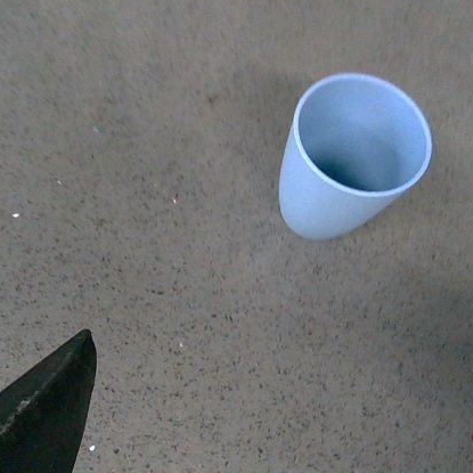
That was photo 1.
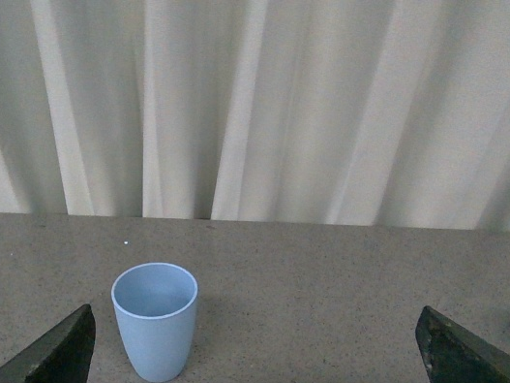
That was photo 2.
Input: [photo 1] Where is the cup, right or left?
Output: right
